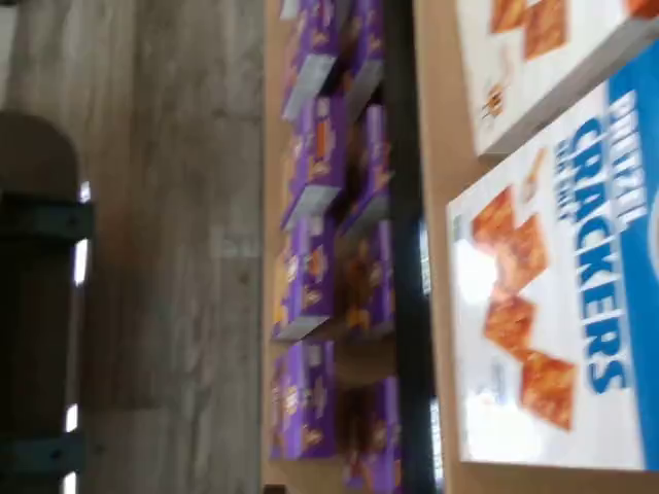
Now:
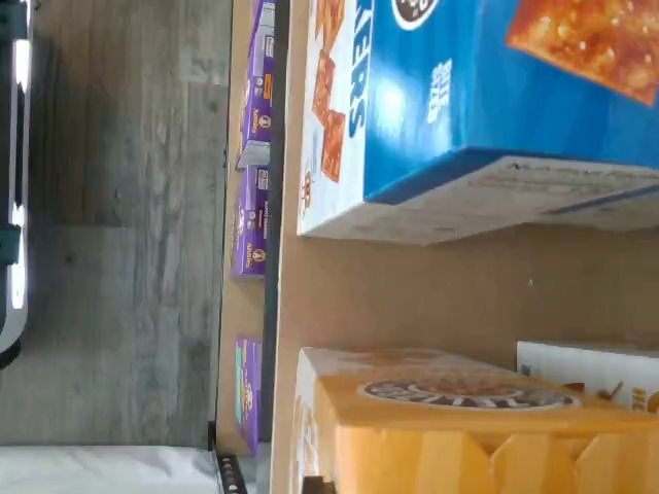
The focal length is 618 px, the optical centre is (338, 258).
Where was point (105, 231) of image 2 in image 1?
[135, 414]
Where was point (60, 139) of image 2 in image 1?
[92, 321]
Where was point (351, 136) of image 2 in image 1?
[598, 391]
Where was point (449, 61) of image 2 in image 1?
out of view
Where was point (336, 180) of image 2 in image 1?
[564, 428]
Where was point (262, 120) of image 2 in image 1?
[310, 298]
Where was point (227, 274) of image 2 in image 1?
[265, 453]
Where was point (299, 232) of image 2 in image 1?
[462, 458]
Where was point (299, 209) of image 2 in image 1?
[463, 432]
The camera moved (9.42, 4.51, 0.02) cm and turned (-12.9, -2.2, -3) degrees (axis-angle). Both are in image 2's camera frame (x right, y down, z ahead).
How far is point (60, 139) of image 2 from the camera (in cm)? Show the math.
Match in image 1: (92, 321)
Lens distortion: small
With the camera's turn undone = (92, 321) rotated by (12.9, 2.2, 3) degrees = (119, 169)
Shift in x = 119 − 60 = 59 px
Pixels from centre = 119 − 338 = -219 px
Depth = (focal length × move right − pixels from centre × move ahead) ÷ shift = (618 × 9.42 − (-219) × 0.02) ÷ 59 = (5821.56 − (-4.38)) ÷ 59 = 5825.94 ÷ 59 = 98.7 cm
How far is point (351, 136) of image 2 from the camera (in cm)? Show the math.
Match in image 1: (598, 391)
Lens distortion: small
With the camera's turn undone = (598, 391) rotated by (12.9, 2.2, 3) degrees = (616, 265)
Shift in x = 616 − 351 = 265 px
Pixels from centre = 616 − 338 = 278 px
Depth = (focal length × move right − pixels from centre × move ahead) ÷ shift = (618 × 9.42 − 278 × 0.02) ÷ 265 = (5821.56 − 5.56) ÷ 265 = 5816 ÷ 265 = 21.9 cm
